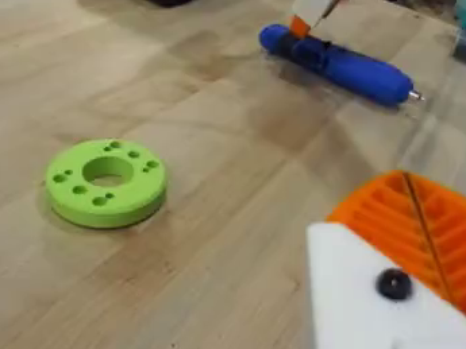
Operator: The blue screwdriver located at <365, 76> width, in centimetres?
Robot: 4 centimetres
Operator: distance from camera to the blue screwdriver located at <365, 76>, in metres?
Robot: 0.58 metres
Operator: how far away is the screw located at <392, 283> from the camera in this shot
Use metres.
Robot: 0.11 metres
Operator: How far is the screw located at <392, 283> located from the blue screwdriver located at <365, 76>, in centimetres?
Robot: 49 centimetres
